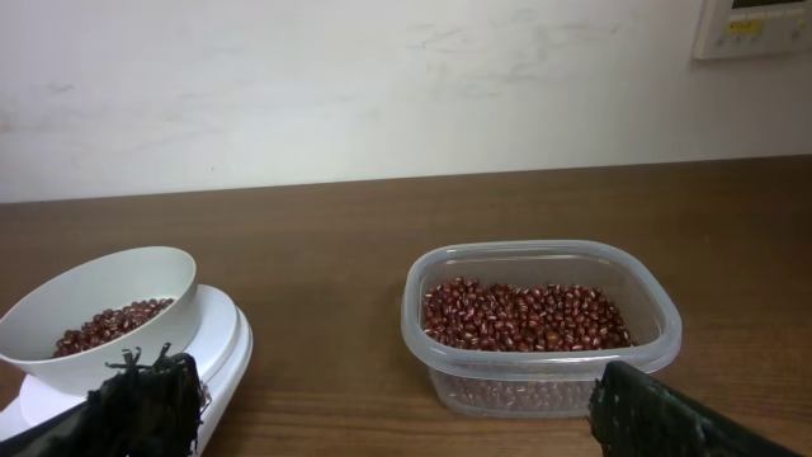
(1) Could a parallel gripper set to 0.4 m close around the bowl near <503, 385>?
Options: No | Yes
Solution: Yes
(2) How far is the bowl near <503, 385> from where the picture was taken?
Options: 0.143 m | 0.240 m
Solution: 0.240 m
